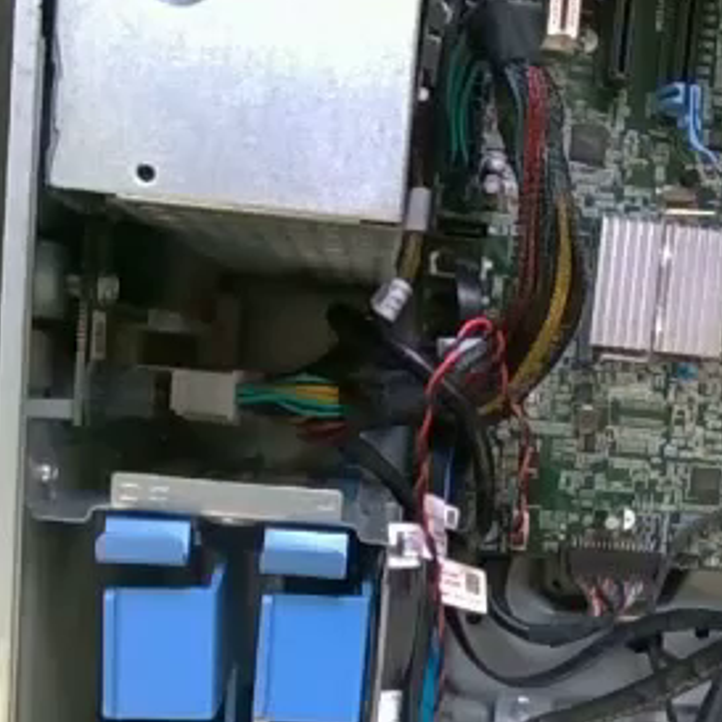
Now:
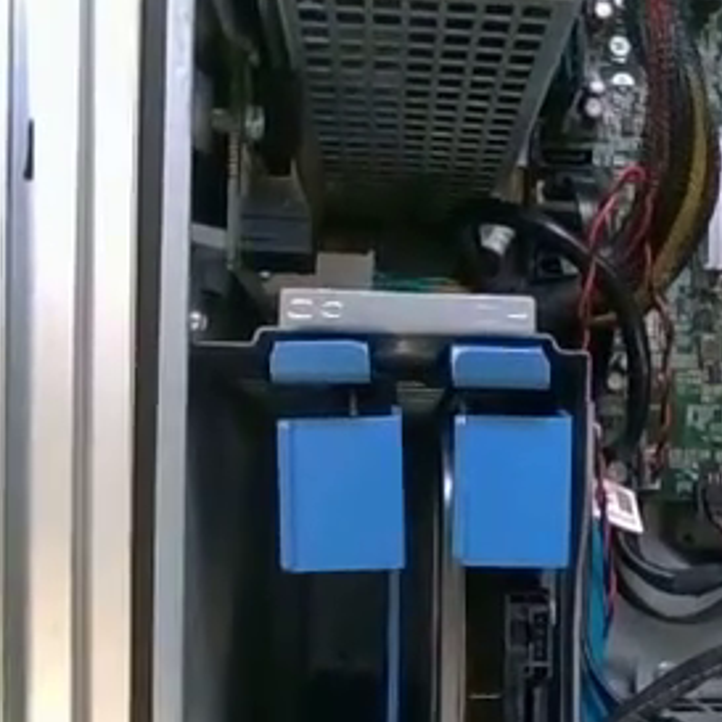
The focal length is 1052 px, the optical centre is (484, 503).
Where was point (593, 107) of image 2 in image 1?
[492, 183]
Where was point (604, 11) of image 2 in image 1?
hidden
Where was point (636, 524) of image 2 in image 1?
[481, 603]
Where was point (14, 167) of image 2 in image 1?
out of view
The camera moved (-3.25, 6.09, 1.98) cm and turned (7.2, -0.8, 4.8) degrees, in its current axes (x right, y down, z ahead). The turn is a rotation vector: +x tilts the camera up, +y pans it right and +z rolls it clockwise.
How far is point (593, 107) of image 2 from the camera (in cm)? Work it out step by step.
In image 1: (492, 183)
Lens distortion: small
Corrected for the turn = (492, 183) rotated by (-7.2, 0.8, -4.8) degrees = (486, 322)
Shift in y = 322 - 107 = 215 px
Pixels from centre = 322 - 503 = -181 px
Depth = (focal length * move down - pixels from centre * move ahead) / shift = (1052 * 6.09 - (-181) * 1.98) / 215 = (6406.68 - (-358.38)) / 215 = 6765.06 / 215 = 31.5 cm
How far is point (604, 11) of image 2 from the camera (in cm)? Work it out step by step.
In image 1: hidden, so can't triangulate
Estimated depth ≈ 30.9 cm
